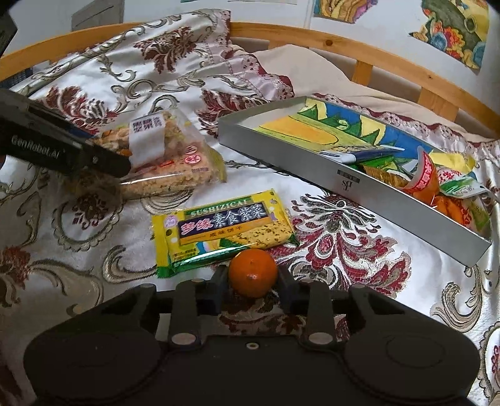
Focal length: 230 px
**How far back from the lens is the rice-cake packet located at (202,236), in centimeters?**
17.1

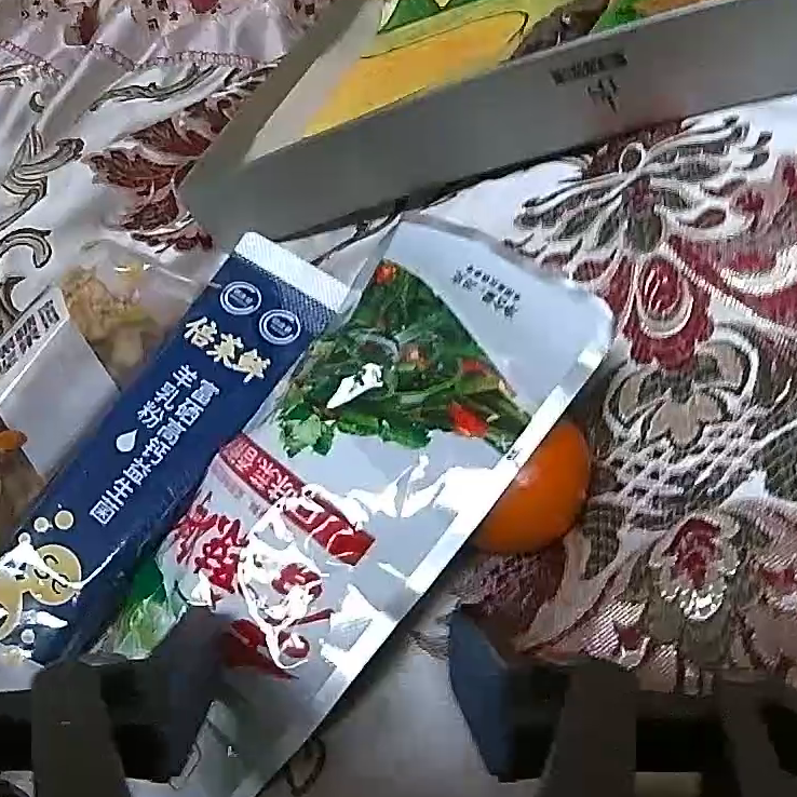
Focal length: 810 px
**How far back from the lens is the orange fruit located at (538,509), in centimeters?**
16.0

